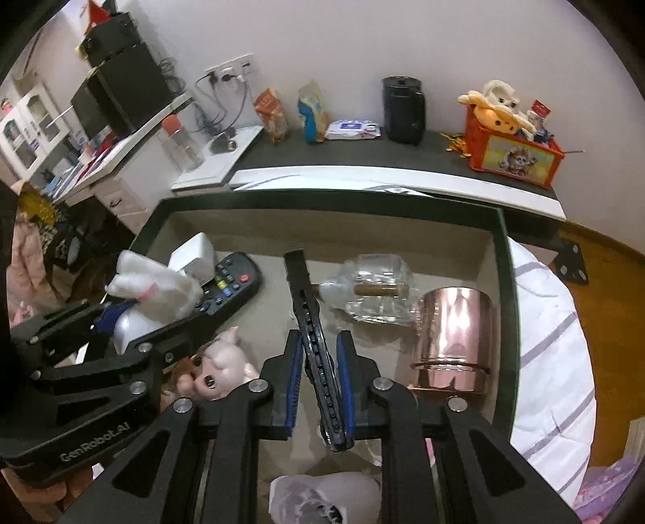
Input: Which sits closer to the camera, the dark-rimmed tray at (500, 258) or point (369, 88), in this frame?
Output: The dark-rimmed tray at (500, 258).
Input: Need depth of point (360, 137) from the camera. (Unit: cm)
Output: ~77.2 cm.
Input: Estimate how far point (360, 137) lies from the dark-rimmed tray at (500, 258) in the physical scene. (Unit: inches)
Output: ~32.2 in.
